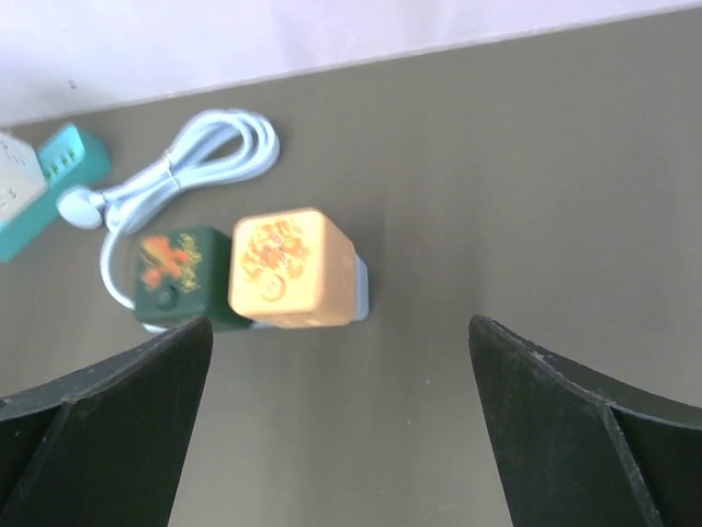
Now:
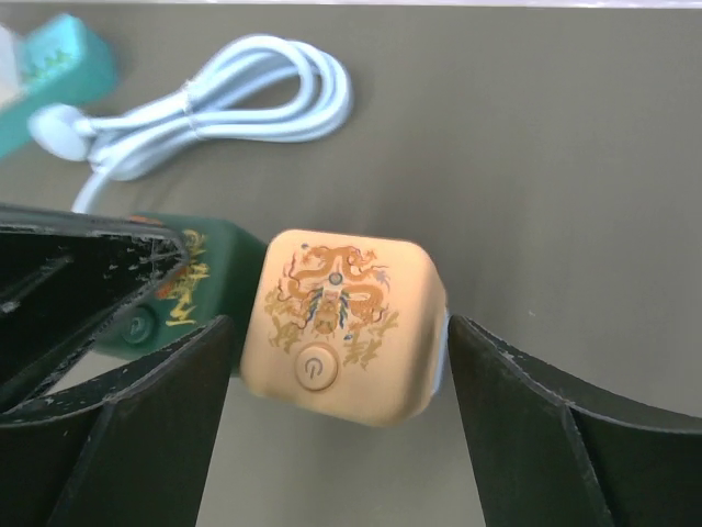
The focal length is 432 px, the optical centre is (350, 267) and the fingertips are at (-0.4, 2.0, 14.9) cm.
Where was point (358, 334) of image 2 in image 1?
[292, 264]
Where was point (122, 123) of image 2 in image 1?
[124, 191]
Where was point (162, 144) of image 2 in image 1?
[156, 200]
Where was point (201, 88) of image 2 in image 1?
[175, 155]
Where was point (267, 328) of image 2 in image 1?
[243, 275]
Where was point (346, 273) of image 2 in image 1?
[281, 235]
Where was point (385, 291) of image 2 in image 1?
[302, 238]
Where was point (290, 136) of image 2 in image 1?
[242, 177]
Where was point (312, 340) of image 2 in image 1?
[269, 275]
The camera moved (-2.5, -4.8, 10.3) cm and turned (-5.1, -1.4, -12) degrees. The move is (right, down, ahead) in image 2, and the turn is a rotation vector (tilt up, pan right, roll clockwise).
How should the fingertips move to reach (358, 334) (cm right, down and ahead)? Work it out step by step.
Match in image 1: (292, 264)
Lens distortion: small
With the camera's turn undone = (292, 264) rotated by (5.1, 1.4, 12) degrees = (308, 215)
Shift in y = 215 - 334 = -119 px
Pixels from centre = 215 - 267 = -52 px
Depth = (focal length × move down - pixels from centre × move ahead) / shift = (432 × (-4.8) - (-52) × 10.3) / (-119) = (-2073.6 - (-535.6)) / (-119) = -1538 / (-119) = 12.9 cm
Right of the camera = (x - centre x) × depth / focal length = (358 - 350) × 12.9 / 432 = 0.2 cm
Down from the camera = (y - centre y) × depth / focal length = (334 - 267) × 12.9 / 432 = 2.0 cm
Offset = (right, down, depth) - fingertips = (0.2, 2.0, 12.9) - (-0.4, 2.0, 14.9) = (0.6, 0.0, -2.0) cm
Would the fingertips close on that exact spot? maybe
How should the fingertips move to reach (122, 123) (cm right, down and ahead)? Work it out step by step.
Match in image 1: (124, 191)
Lens distortion: small
With the camera's turn undone = (124, 191) rotated by (5.1, 1.4, 12) degrees = (157, 107)
Shift in x = 157 - 122 = 35 px
Pixels from centre = 157 - 350 = -193 px
Depth = (focal length × move right - pixels from centre × move ahead) / shift = (432 × (-2.5) - (-193) × 10.3) / 35 = (-1080 - (-1987.9)) / 35 = 907.9 / 35 = 25.9 cm
Right of the camera ≈ -13.9 cm
Down from the camera ≈ -8.8 cm
Offset = (right, down, depth) - fingertips = (-13.9, -8.8, 25.9) - (-0.4, 2.0, 14.9) = (-13.5, -10.8, 11.0) cm
Would the fingertips close on that exact spot? no
